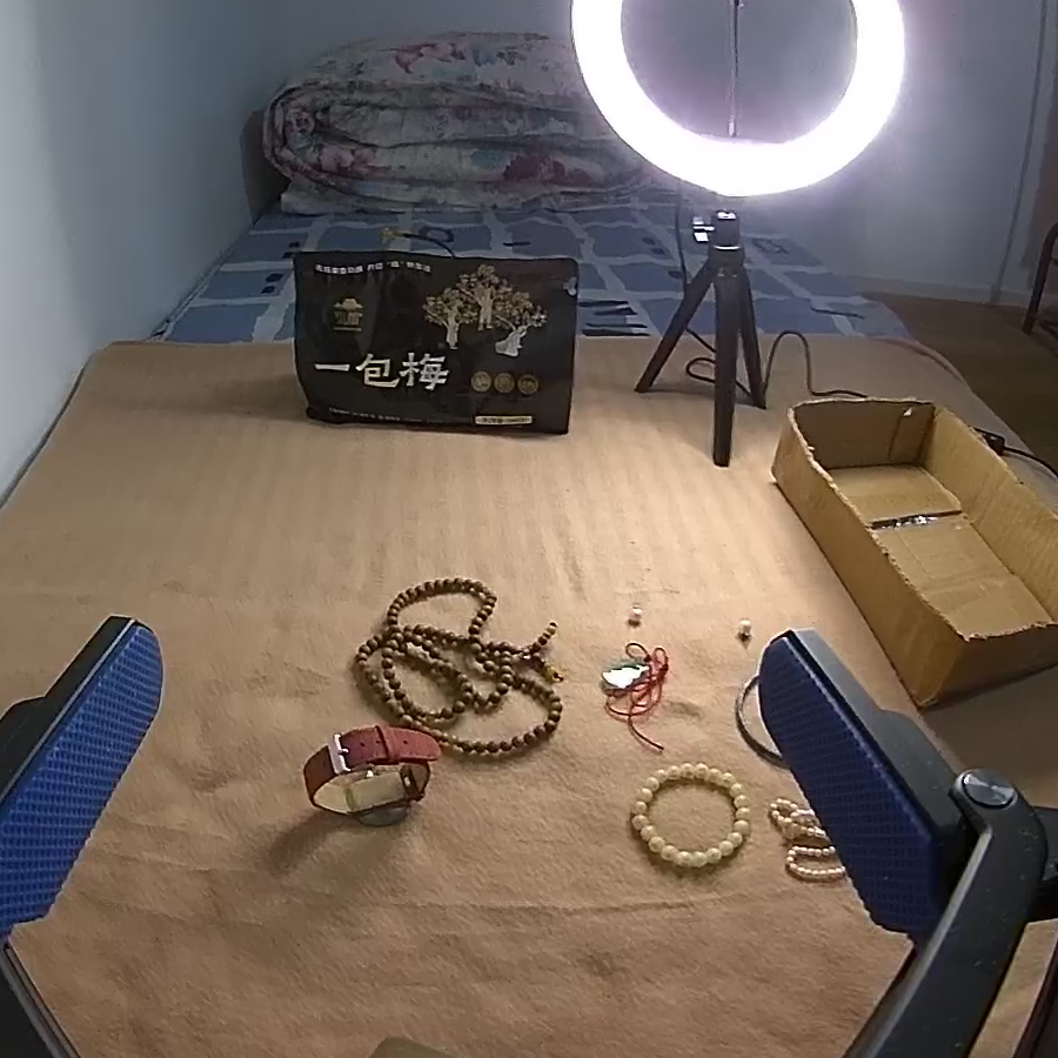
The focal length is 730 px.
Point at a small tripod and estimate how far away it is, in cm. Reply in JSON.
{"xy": [721, 273], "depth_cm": 56.2}
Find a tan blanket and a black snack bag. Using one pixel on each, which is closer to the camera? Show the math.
Tan blanket: at (230, 946), depth ~ 24.7 cm
Black snack bag: at (394, 336), depth ~ 59.9 cm
Depths: 24.7 < 59.9
Closer: tan blanket
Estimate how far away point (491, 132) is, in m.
1.231
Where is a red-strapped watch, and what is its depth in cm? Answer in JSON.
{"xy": [394, 756], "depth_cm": 29.4}
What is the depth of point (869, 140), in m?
0.471
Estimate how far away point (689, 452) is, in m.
0.589
